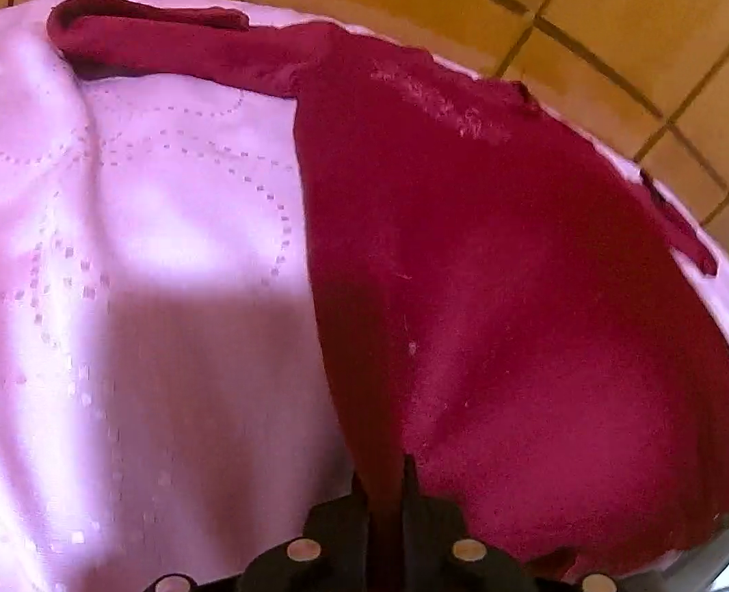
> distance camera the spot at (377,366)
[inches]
About 5.1 in
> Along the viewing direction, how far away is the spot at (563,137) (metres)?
About 0.462 m
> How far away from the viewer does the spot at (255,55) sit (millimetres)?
About 276 mm
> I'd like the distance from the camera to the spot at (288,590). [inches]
About 2.3 in
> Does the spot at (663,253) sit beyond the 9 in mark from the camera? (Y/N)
Y
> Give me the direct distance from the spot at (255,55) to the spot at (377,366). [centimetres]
About 26.9 cm
